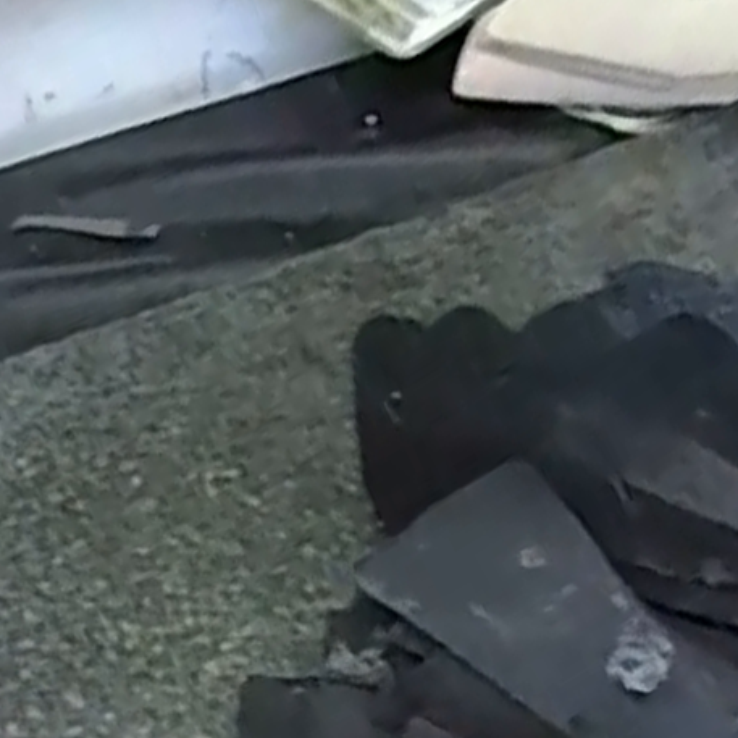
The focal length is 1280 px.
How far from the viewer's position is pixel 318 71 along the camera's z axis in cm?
44.1

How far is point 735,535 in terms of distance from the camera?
250 millimetres

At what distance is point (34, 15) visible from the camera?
0.42m

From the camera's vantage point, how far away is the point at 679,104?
0.40 meters

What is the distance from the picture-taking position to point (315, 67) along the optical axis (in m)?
0.44

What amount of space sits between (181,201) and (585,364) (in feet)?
0.59

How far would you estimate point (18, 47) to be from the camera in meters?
0.41

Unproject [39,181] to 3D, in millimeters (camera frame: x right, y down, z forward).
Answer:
(-102, -56, 409)

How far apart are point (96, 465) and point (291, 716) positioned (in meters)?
0.09

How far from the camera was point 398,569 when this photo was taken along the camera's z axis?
24.5 centimetres

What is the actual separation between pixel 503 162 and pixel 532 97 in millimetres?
20

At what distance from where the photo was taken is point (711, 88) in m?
0.40

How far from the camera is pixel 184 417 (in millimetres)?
331

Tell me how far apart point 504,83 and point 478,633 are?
218 millimetres

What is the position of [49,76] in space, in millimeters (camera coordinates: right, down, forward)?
(-97, -86, 403)

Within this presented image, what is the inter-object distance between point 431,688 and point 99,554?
0.327ft

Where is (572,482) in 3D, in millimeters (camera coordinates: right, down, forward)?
(41, 24, 263)

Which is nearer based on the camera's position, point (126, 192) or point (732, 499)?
point (732, 499)

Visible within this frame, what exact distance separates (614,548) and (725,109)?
0.624 ft
